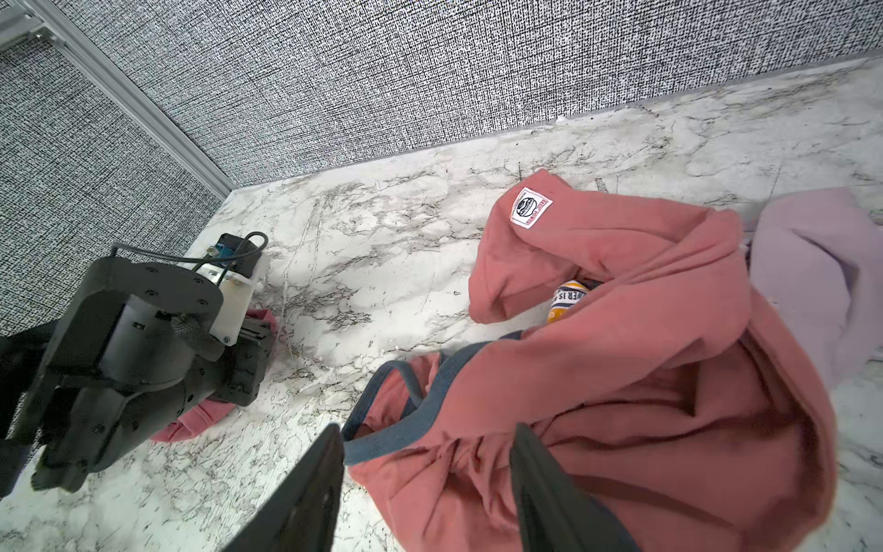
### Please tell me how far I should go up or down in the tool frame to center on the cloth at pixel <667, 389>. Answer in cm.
4.8 centimeters down.

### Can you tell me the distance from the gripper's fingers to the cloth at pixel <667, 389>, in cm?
Around 15.6 centimeters.

